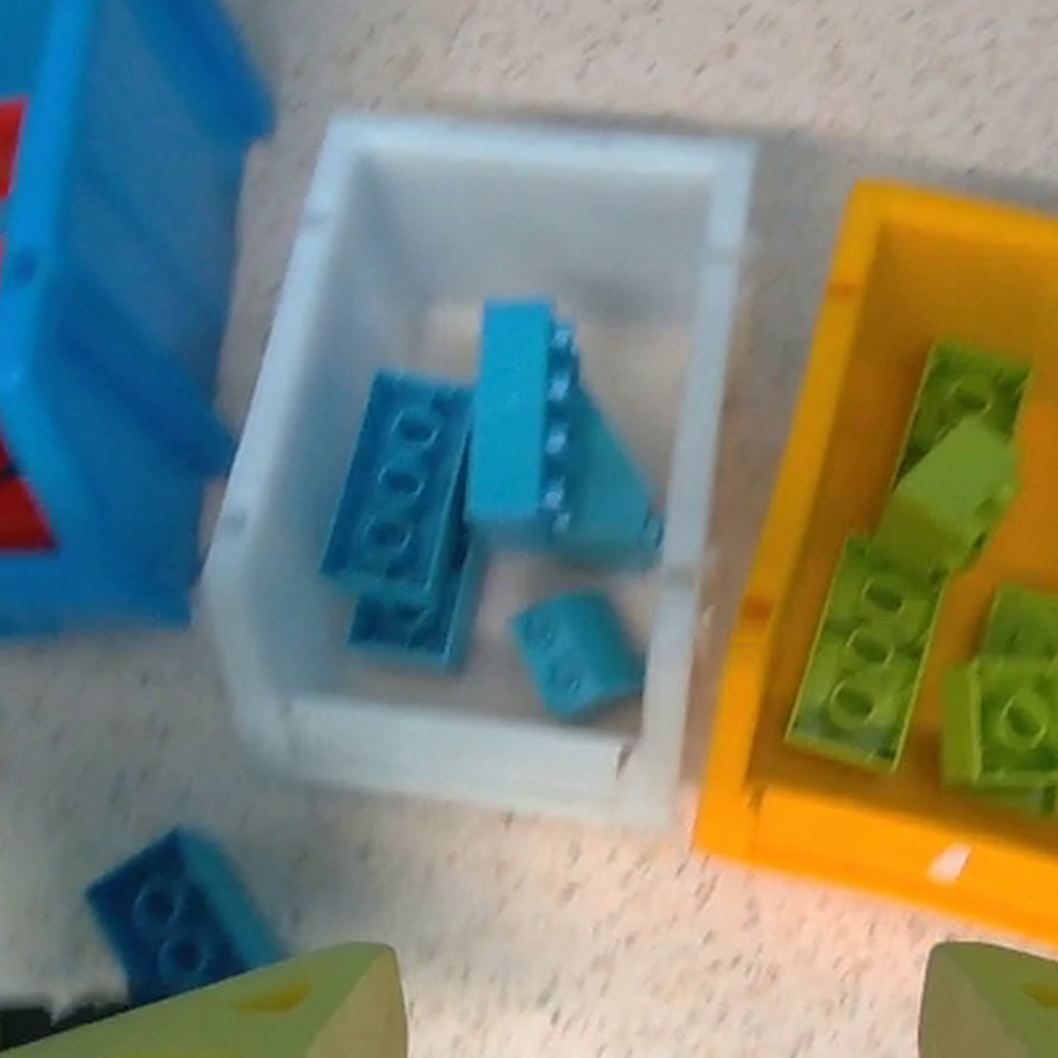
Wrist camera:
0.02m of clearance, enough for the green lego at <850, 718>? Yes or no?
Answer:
no
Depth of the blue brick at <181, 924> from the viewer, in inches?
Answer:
The depth of the blue brick at <181, 924> is 11.2in.
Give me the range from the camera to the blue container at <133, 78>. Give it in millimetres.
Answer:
From the lens, the blue container at <133, 78> is about 293mm away.
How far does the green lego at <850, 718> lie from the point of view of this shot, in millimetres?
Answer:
Measured from the camera, the green lego at <850, 718> is 291mm away.
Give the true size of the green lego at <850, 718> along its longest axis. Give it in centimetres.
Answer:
The object referred to as the green lego at <850, 718> is roughly 5.7cm long.
